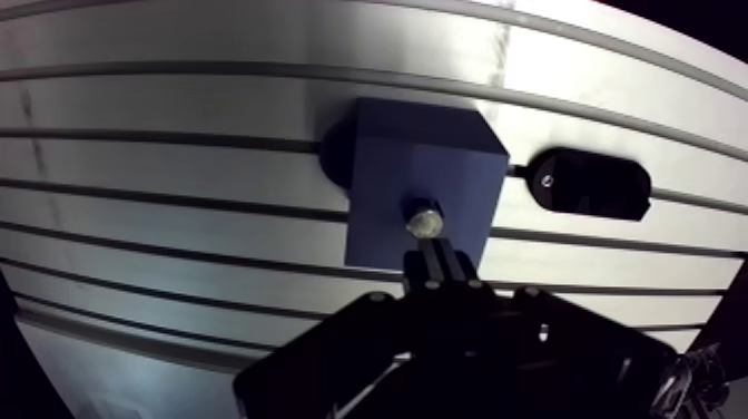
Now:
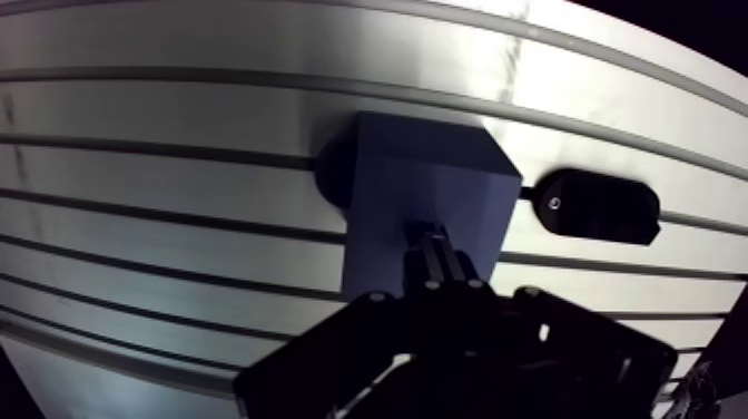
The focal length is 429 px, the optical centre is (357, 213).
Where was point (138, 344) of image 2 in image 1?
[154, 325]
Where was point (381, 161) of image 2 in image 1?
[377, 143]
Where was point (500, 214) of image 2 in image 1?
[490, 192]
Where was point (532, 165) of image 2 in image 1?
[524, 145]
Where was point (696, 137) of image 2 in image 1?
[686, 117]
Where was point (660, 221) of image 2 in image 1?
[652, 198]
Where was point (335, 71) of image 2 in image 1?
[335, 61]
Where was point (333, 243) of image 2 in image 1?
[336, 221]
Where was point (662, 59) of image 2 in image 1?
[650, 42]
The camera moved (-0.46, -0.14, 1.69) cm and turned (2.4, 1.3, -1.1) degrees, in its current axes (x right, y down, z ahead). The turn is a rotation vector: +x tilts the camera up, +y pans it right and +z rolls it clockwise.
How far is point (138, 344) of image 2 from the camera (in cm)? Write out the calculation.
In image 1: (154, 325)
Lens distortion: too large to triangulate
Estimated depth ≈ 34.4 cm
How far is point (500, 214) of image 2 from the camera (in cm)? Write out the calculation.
In image 1: (490, 192)
Lens distortion: small
Without the rotation = (490, 192) rotated by (-2.4, -1.3, 1.1) degrees = (479, 213)
Shift in x = 479 - 500 = -21 px
Pixels from centre = 479 - 357 = 122 px
Depth = (focal length * move right - pixels from centre * move ahead) / shift = (429 * (-0.46) - 122 * 1.69) / (-21) = (-197.34 - 206.18) / (-21) = -403.52 / (-21) = 19.2 cm
